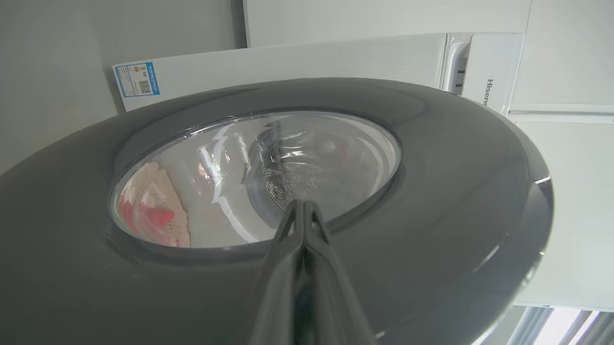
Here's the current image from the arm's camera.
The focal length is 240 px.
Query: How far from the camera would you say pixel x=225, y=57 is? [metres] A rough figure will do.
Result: 0.41 m.
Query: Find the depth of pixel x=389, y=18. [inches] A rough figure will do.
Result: 31 in.
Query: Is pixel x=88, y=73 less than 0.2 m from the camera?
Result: No.
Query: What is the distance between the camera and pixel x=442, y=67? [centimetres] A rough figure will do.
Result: 30 cm.
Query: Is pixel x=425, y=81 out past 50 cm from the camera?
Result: No.
